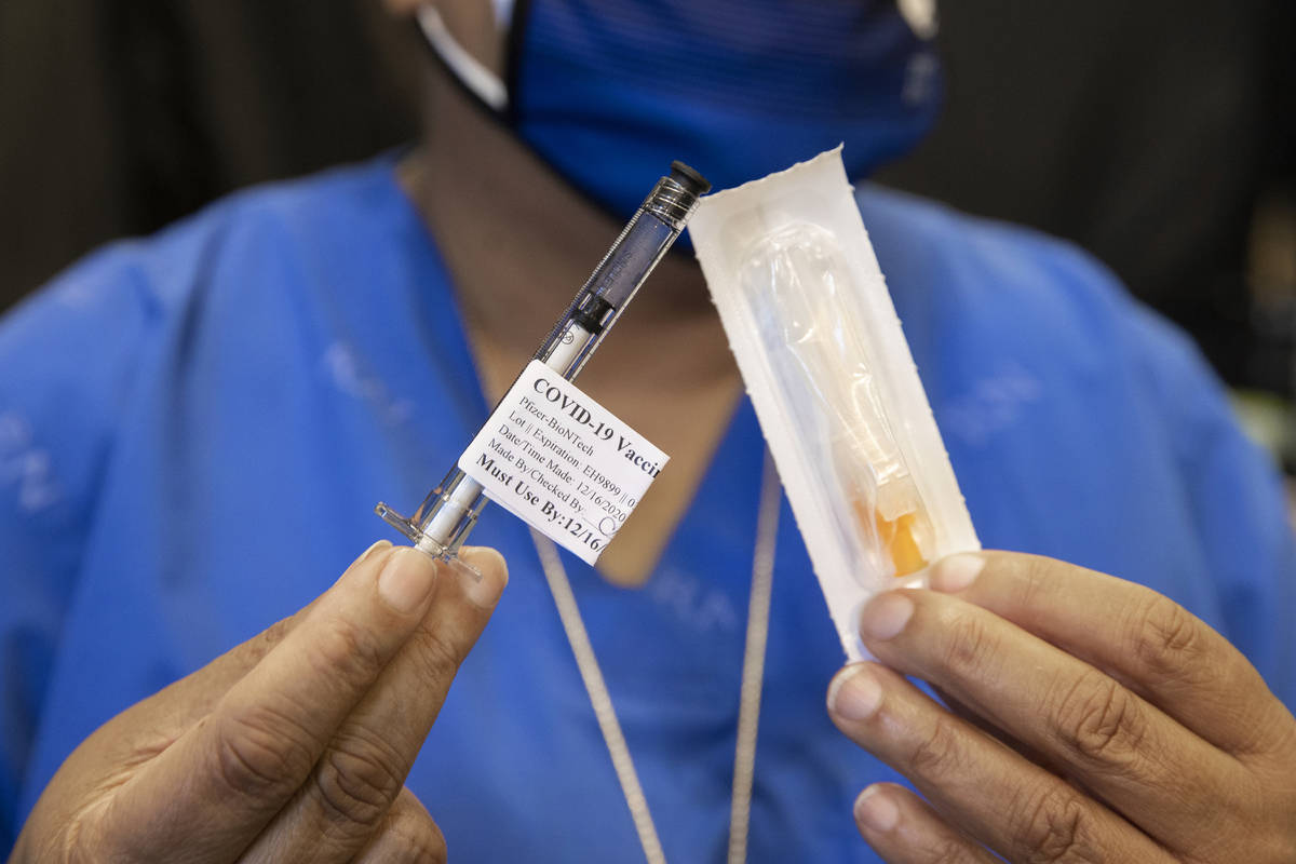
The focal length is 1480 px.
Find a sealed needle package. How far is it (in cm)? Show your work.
Position in the image: (829, 381)
Edge pixels: (764, 179), (861, 657)
Apparent span = √((861 − 764)² + (657 − 179)²) = 488 px
Actual span ≈ 9.1 cm
Depth = focal length × actual span / apparent span = 1480 × 9.1 / 488 = 27.6 cm
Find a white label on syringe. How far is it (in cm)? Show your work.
Position in the image: (563, 461)
Edge pixels: (495, 409), (630, 513)
Apparent span = √((630 − 495)² + (513 − 409)²) = 170 px
Actual span ≈ 2.9 cm
Depth = focal length × actual span / apparent span = 1480 × 2.9 / 170 = 25.2 cm
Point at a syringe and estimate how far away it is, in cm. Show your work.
Position in the image: (565, 345)
Edge pixels: (417, 547), (693, 174)
Apparent span = √((693 − 417)² + (547 − 174)²) = 464 px
Actual span ≈ 8.0 cm
Depth = focal length × actual span / apparent span = 1480 × 8.0 / 464 = 25.5 cm
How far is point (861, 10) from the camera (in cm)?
35.3
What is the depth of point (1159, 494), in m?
0.404
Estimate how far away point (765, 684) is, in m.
0.363
